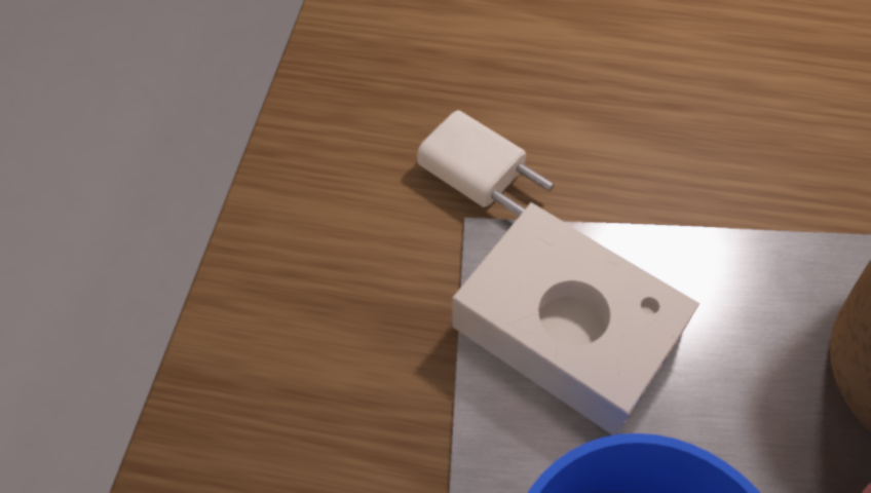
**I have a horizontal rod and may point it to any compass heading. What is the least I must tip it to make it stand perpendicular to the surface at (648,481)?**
About 1 degree

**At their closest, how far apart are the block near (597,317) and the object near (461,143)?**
About 4 mm

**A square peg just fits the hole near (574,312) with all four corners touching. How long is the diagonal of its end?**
About 28 mm

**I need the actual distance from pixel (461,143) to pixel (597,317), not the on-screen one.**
About 102 mm

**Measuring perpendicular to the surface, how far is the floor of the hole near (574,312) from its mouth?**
About 14 mm

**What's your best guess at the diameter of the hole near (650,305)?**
About 7 mm

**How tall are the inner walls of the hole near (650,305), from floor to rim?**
About 4 mm

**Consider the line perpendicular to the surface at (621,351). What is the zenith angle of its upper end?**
About 0 degrees

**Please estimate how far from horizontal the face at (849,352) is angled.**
About 83 degrees

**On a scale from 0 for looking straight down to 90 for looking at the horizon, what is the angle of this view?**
About 30 degrees

